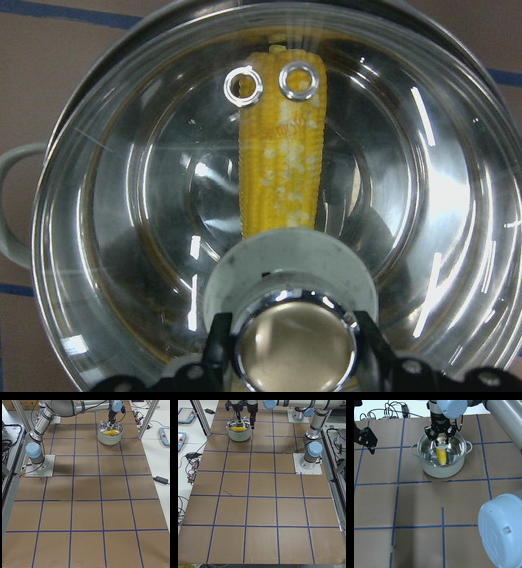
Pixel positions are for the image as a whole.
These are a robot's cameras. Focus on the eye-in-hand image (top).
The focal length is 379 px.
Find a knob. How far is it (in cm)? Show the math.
Pixel: (293, 350)
Endpoints: (238, 345), (355, 345)
Size in pixels = 355 - 238 = 117 px
Physical size ≈ 3.8 cm
Depth = focal length · physical size / size in pixels = 379 · 3.8 / 117 = 12.3 cm
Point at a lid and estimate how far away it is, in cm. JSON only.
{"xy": [424, 163], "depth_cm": 23.8}
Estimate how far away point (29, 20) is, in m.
0.280
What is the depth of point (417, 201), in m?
0.250
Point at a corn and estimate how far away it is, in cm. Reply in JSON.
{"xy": [280, 163], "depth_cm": 21.7}
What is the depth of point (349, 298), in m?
0.141
